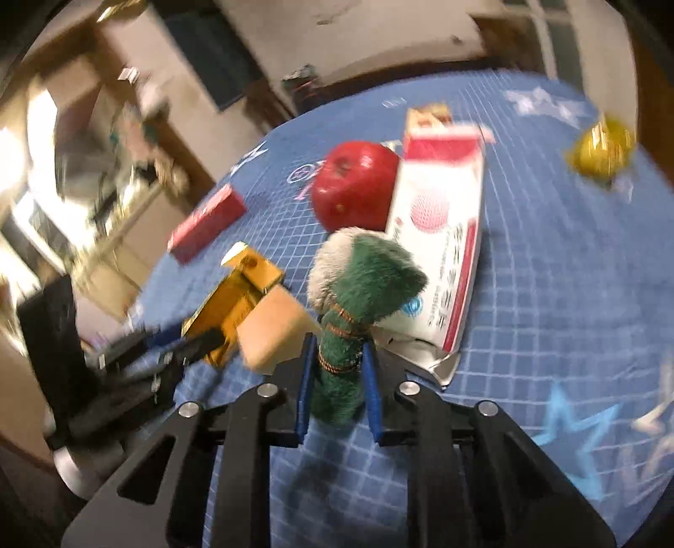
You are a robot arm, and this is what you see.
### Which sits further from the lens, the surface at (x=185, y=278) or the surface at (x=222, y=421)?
the surface at (x=185, y=278)

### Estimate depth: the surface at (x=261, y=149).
~54.7 cm

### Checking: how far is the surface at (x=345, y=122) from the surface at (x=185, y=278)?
~38.0 cm

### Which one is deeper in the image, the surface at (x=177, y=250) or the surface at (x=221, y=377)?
the surface at (x=177, y=250)

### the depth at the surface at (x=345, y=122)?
~41.6 cm

